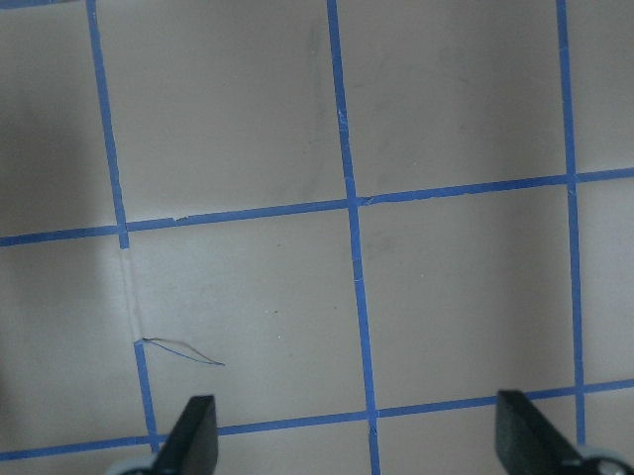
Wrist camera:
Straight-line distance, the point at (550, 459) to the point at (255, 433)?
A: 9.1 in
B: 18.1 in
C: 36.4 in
B
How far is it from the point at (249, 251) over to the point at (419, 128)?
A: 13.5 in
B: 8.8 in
B
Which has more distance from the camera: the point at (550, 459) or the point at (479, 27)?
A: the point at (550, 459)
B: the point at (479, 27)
B
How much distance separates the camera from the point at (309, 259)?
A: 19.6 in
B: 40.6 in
A
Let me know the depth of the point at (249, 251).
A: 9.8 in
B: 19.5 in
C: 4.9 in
B
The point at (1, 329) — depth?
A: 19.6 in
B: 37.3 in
A
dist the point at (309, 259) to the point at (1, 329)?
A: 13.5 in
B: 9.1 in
A
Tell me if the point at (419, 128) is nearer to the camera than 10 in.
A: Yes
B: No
B
